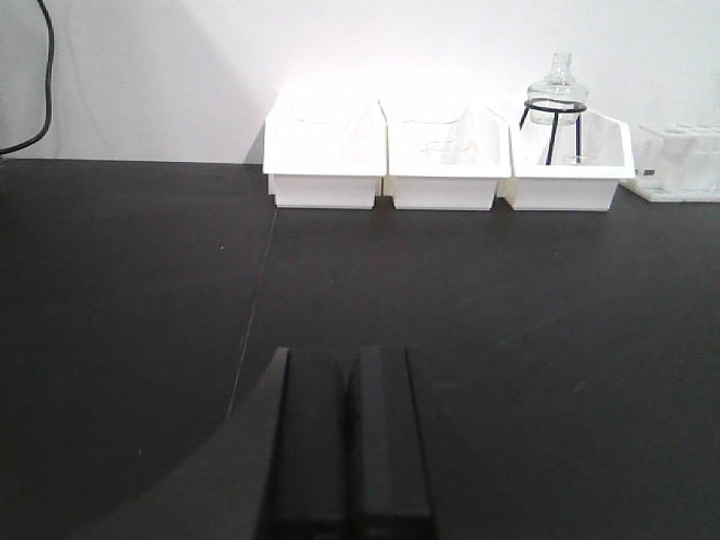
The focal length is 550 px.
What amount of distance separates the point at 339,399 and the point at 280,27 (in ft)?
2.646

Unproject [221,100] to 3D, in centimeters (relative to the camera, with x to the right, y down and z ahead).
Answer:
(-19.3, -22.4, 86.2)

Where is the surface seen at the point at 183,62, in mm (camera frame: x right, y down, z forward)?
(-242, -274, 836)

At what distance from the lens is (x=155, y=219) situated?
2.205ft

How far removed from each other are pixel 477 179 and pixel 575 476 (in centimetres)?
43.8

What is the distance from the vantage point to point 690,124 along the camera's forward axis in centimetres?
90.7

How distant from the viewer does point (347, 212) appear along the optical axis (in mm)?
715

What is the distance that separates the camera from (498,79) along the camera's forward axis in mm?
866

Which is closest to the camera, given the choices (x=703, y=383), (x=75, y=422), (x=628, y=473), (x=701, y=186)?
(x=628, y=473)

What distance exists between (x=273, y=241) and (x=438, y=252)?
0.601ft

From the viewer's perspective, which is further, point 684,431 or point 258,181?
point 258,181

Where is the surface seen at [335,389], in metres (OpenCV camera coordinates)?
(-0.002, 0.026, 0.100)

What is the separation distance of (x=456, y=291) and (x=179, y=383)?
0.264 meters

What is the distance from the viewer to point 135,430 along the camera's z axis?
0.351 meters

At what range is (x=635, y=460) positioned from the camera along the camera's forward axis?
1.115ft

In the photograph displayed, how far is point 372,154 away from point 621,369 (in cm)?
38.5

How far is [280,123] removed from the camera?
2.403 feet

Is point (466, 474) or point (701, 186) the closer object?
point (466, 474)

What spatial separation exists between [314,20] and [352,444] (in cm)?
81.6

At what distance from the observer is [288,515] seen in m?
0.075

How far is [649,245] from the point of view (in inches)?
25.24

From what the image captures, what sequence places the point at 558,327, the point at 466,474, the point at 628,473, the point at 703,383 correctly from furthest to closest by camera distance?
the point at 558,327, the point at 703,383, the point at 628,473, the point at 466,474

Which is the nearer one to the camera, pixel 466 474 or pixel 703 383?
pixel 466 474
